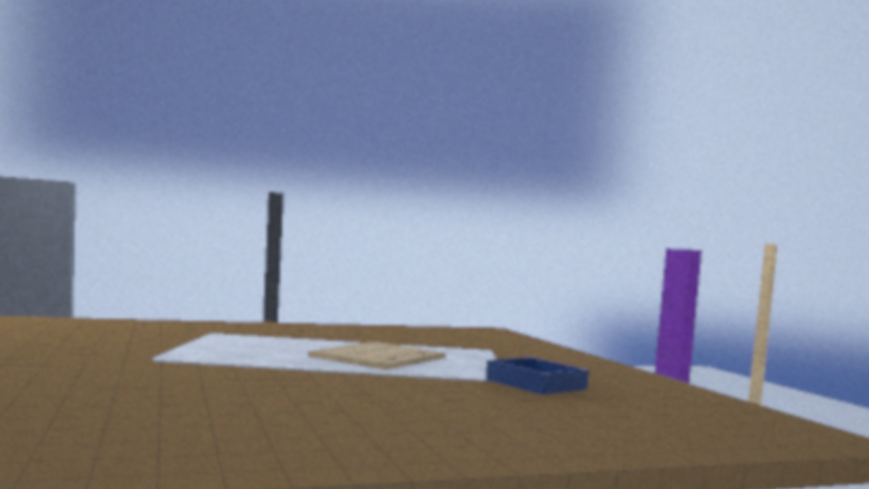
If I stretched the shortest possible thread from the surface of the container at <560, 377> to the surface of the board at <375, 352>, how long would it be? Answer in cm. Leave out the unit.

13

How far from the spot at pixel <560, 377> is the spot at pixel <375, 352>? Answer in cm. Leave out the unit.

32

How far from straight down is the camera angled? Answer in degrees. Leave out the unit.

90

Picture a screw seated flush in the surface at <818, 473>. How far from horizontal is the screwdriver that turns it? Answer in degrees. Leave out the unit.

1

